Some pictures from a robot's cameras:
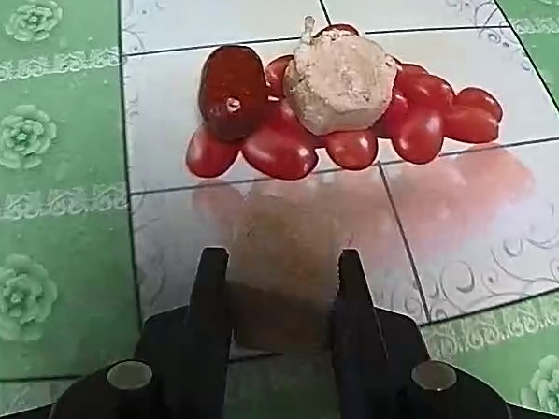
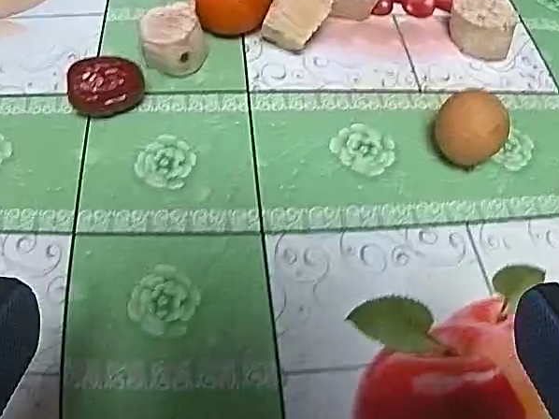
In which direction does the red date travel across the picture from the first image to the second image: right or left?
left
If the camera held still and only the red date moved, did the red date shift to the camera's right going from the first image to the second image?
no
